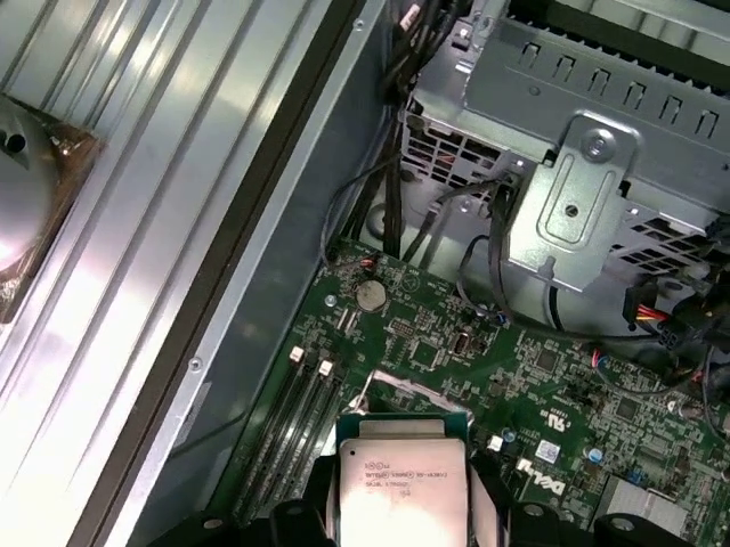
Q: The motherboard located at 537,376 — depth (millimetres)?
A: Roughly 294 mm from the viewpoint.
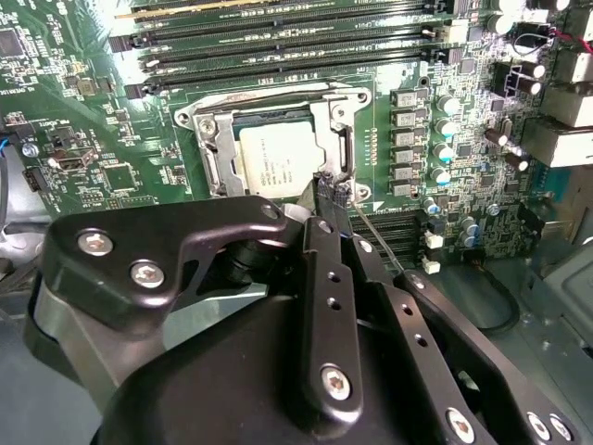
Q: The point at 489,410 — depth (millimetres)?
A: Roughly 88 mm from the viewpoint.
